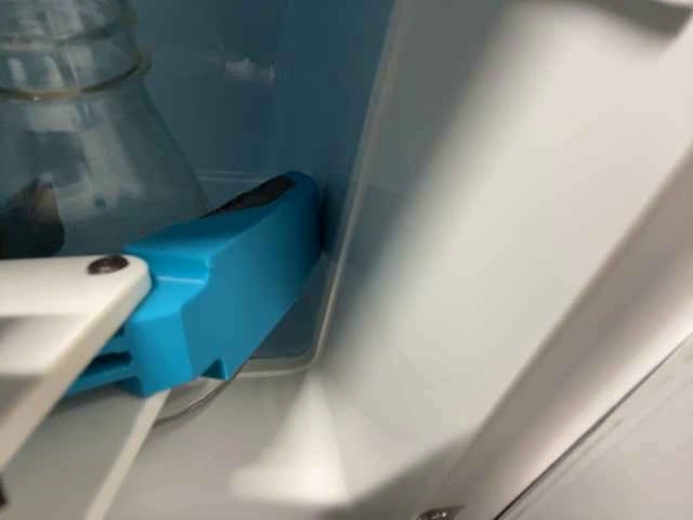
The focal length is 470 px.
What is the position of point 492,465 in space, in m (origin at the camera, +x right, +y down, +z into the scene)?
(0.032, 0.043, 0.100)

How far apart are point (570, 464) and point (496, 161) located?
57mm

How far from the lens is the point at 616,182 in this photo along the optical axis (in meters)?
0.06

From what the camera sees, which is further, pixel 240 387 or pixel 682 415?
pixel 240 387

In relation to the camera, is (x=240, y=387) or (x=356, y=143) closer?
(x=356, y=143)

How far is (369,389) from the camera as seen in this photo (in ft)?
0.43

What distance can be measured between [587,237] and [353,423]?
9.8cm

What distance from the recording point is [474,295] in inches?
3.47

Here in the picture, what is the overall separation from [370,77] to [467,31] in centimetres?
3.7

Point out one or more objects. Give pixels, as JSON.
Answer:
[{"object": "flask", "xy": [99, 163]}]

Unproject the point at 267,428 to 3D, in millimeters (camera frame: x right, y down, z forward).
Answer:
(-26, 59, 167)

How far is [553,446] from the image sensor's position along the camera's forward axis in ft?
0.30

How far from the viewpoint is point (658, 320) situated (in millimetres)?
70

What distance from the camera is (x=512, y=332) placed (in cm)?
7.9

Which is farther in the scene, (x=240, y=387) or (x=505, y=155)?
(x=240, y=387)

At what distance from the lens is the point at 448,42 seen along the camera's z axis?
0.307 feet

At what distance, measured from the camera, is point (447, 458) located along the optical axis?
0.331 ft

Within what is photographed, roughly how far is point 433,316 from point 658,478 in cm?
4.6
